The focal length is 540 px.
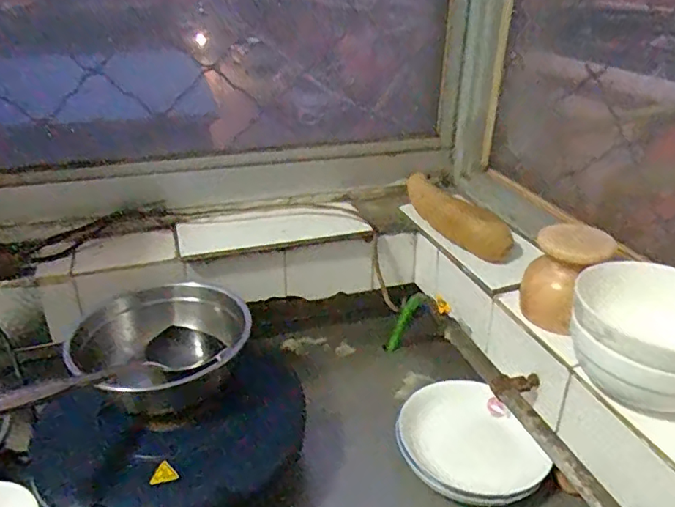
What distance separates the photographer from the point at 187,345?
72.3 centimetres

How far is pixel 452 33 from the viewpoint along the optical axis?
894mm

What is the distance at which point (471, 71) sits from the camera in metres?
0.913

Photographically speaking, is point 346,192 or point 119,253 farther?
point 346,192

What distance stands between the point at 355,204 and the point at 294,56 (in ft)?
0.887

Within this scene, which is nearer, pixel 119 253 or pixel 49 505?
pixel 49 505

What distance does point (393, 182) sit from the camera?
972mm

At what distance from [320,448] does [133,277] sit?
365 millimetres

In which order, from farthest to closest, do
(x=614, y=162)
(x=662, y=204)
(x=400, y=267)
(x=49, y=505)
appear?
(x=400, y=267) > (x=614, y=162) > (x=662, y=204) > (x=49, y=505)

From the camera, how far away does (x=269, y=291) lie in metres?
0.882

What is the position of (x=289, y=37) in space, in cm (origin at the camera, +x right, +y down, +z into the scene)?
(-7.7, -34.8, 87.0)

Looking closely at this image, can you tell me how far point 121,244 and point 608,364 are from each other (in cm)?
68.2

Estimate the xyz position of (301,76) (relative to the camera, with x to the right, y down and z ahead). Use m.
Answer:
(-0.065, -0.318, 0.971)

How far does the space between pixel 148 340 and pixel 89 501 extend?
22.2 centimetres

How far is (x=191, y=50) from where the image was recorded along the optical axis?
763mm

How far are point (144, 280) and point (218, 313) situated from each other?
0.135 m

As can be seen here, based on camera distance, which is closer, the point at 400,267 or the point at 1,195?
the point at 1,195

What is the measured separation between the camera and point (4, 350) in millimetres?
803

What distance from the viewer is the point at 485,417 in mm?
757

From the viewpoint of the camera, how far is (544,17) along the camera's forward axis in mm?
840

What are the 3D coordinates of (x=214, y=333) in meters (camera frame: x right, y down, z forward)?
(-0.173, 0.113, 0.760)

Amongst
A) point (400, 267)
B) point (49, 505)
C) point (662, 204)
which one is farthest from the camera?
point (400, 267)

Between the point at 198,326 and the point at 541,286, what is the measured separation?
459 millimetres
